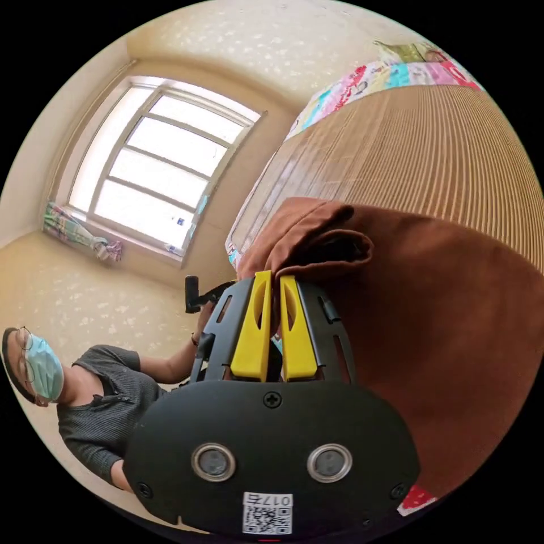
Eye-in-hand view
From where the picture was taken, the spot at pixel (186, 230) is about 155 centimetres away.
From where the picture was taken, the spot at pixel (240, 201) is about 152 centimetres away.
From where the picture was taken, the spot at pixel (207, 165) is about 139 centimetres away.
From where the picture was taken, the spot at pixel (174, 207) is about 144 centimetres away.
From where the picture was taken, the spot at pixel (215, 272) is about 172 centimetres away.
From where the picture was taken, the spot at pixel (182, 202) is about 145 centimetres away.
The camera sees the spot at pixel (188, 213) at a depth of 151 centimetres.
